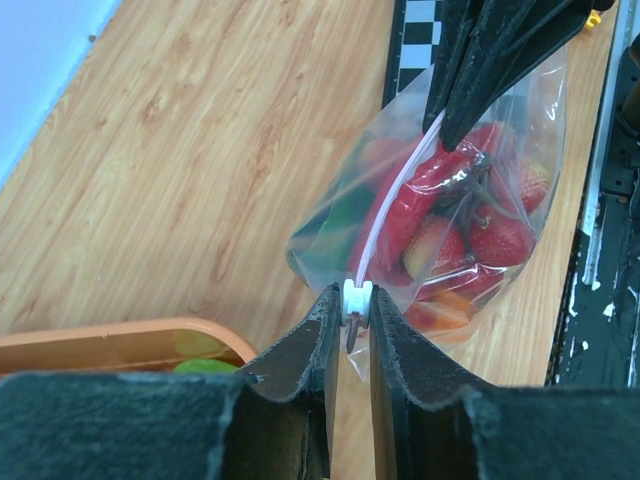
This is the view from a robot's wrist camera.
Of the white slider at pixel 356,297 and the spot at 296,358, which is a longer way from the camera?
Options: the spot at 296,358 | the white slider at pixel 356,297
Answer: the white slider at pixel 356,297
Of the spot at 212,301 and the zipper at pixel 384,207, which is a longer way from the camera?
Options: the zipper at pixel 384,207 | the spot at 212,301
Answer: the spot at 212,301
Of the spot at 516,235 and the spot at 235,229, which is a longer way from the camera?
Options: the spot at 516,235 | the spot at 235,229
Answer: the spot at 235,229
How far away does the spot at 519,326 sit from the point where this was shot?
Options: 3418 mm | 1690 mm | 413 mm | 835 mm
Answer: 413 mm
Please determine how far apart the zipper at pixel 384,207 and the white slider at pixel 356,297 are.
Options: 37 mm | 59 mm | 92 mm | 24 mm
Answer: 37 mm
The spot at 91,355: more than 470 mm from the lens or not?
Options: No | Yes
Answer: No
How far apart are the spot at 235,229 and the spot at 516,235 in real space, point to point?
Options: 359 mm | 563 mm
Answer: 359 mm
